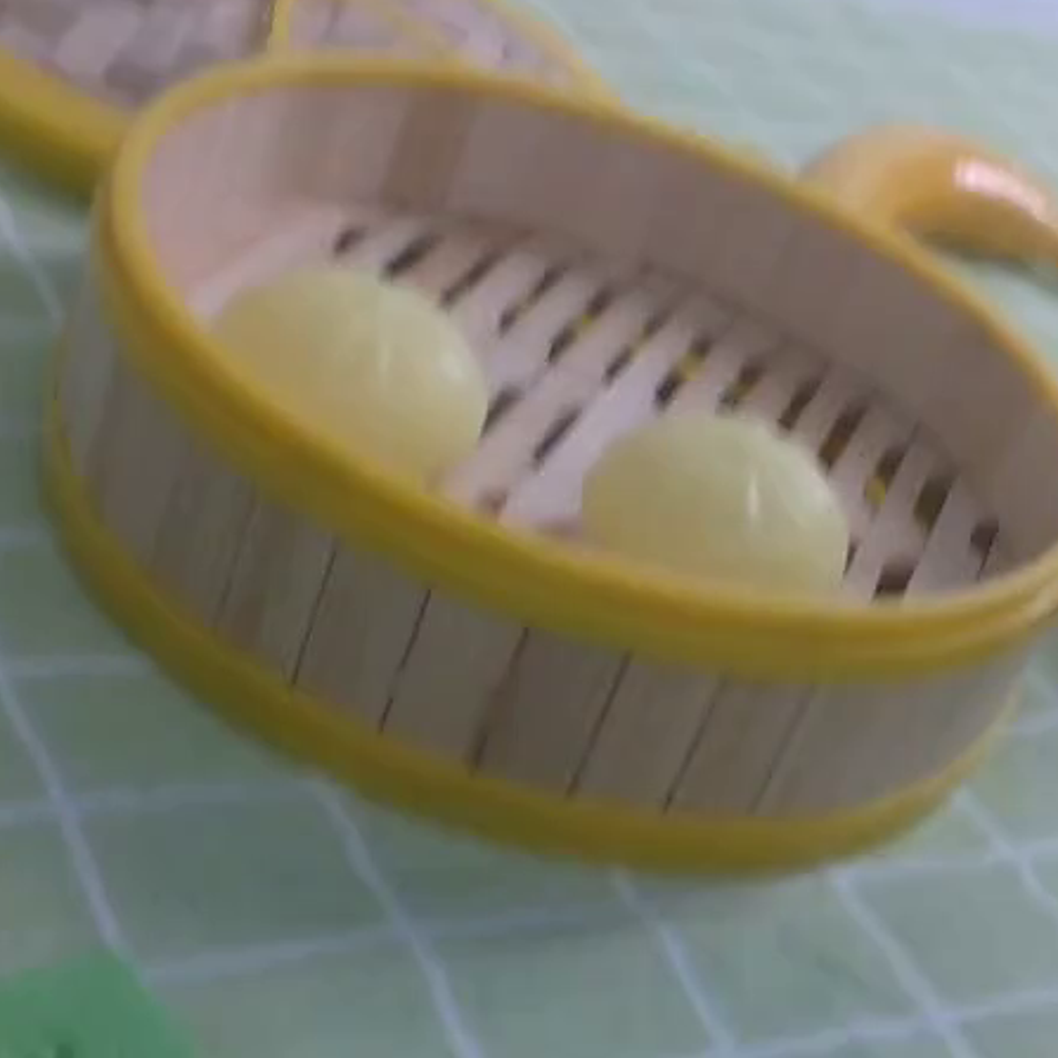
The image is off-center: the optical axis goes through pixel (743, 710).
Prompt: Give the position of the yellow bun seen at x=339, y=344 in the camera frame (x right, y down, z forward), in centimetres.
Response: (-7.8, -7.0, 40.8)

